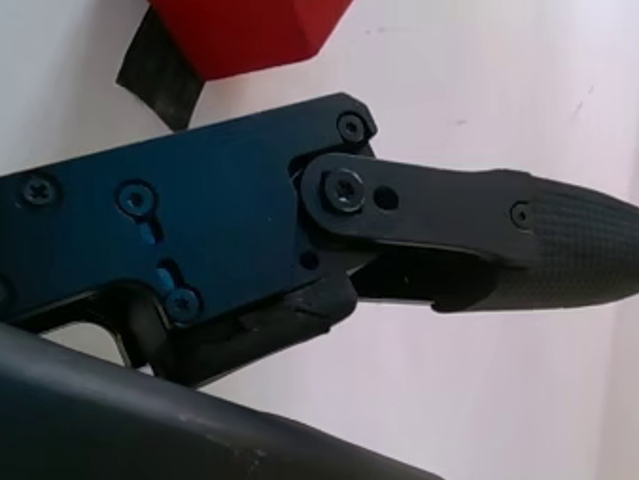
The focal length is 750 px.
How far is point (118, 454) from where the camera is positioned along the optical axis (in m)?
0.063

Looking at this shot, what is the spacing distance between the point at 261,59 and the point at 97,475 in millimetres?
178

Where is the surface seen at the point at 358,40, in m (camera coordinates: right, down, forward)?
(0.018, -0.086, 0.331)

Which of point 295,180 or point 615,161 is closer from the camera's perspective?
point 295,180

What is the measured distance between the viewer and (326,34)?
8.66 inches

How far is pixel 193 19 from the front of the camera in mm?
226

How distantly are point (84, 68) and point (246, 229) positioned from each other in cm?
14.0

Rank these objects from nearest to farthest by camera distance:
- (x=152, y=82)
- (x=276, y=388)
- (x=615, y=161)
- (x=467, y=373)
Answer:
(x=152, y=82) < (x=276, y=388) < (x=467, y=373) < (x=615, y=161)

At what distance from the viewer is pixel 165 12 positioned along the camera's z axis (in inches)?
9.03

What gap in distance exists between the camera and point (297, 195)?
0.314ft

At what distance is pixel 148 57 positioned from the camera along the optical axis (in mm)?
229

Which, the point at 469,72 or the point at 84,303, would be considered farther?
the point at 469,72

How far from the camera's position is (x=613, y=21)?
2.254 ft

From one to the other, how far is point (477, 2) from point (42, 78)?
0.997 feet

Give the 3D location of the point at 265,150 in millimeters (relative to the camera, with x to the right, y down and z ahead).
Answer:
(-7, -11, 96)

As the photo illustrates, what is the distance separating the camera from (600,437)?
0.584 meters

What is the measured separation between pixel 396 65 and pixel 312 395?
0.163m

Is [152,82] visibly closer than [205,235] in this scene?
No

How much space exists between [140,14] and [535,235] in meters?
0.163

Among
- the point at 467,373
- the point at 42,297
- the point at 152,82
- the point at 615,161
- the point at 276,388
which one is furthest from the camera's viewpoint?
the point at 615,161

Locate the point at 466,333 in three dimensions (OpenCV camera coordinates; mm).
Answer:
(81, 52, 405)

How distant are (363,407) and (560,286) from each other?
0.224 m

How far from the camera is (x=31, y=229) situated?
8.3cm
